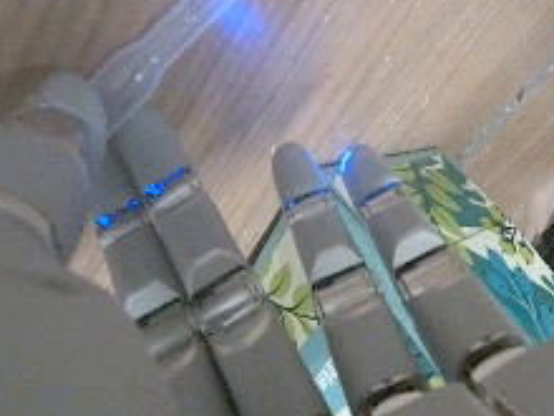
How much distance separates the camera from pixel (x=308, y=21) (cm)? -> 18.0 cm
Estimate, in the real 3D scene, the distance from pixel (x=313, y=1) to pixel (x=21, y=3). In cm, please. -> 8.3 cm
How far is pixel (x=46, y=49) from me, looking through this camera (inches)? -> 5.3 in
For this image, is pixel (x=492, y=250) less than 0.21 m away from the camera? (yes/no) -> no
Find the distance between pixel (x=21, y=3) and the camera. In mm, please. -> 125 mm
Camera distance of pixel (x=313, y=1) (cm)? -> 17.5 cm
